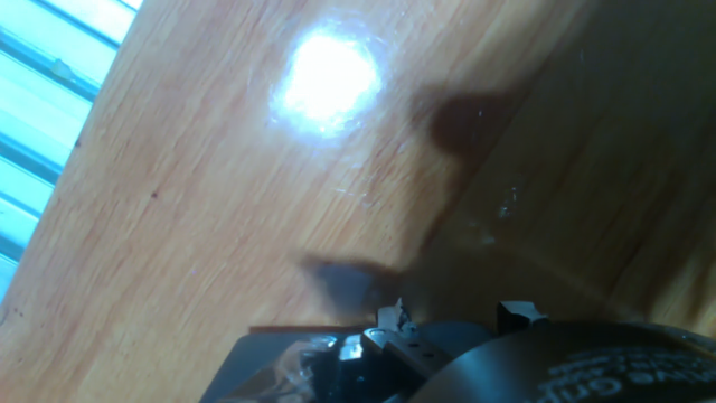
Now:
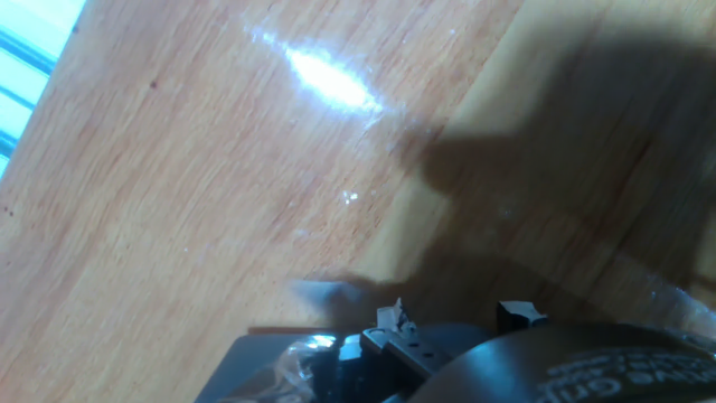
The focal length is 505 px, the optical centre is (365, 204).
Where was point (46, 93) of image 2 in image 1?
[50, 203]
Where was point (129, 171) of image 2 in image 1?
[132, 275]
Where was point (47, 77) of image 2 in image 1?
[50, 187]
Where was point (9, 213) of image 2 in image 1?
[19, 314]
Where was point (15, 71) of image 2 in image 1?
[18, 181]
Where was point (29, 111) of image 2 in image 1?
[34, 219]
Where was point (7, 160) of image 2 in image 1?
[15, 264]
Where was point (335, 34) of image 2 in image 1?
[329, 145]
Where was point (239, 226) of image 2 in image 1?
[240, 324]
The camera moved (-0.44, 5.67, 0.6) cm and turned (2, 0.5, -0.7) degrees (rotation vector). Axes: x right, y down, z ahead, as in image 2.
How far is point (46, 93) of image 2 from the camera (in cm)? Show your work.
In image 1: (50, 203)
Lens distortion: small
With the camera's turn undone = (50, 203) rotated by (-2, -0.5, 0.7) degrees = (44, 217)
Shift in y = 217 - 93 = 124 px
Pixels from centre = 217 - 204 = 13 px
Depth = (focal length * move down - pixels from centre * move ahead) / shift = (505 * 5.67 - 13 * 0.6) / 124 = (2863.35 - 7.8) / 124 = 2855.55 / 124 = 23.0 cm
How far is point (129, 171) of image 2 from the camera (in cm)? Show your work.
In image 1: (132, 275)
Lens distortion: small
With the camera's turn undone = (132, 275) rotated by (-2, -0.5, 0.7) degrees = (124, 290)
Shift in y = 290 - 171 = 119 px
Pixels from centre = 290 - 204 = 86 px
Depth = (focal length * move down - pixels from centre * move ahead) / shift = (505 * 5.67 - 86 * 0.6) / 119 = (2863.35 - 51.6) / 119 = 2811.75 / 119 = 23.6 cm
